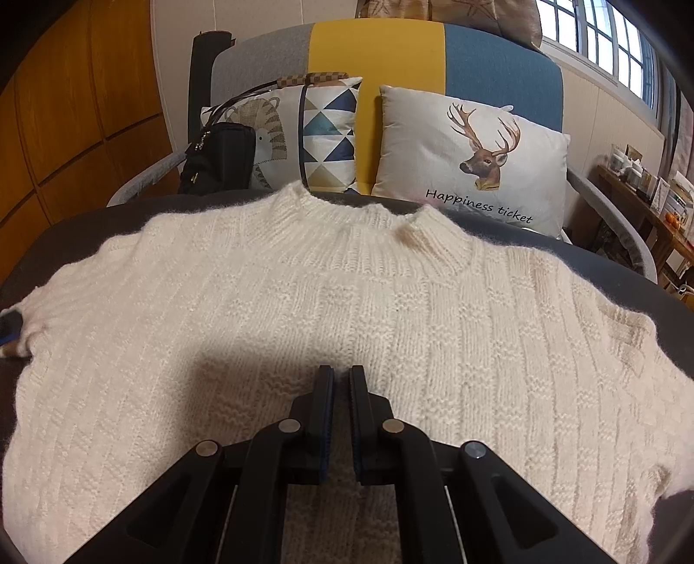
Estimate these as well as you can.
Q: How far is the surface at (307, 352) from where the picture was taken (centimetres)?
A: It's 12.8 cm away.
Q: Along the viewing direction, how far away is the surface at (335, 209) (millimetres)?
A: Close to 204 mm.
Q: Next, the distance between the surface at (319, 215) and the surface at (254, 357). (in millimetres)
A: I'd say 121 mm.
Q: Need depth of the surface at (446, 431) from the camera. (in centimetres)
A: Somewhere near 10.1 cm.
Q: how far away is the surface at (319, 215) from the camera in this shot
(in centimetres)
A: 19.8 cm or so.
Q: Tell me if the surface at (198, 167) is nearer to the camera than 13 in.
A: No.
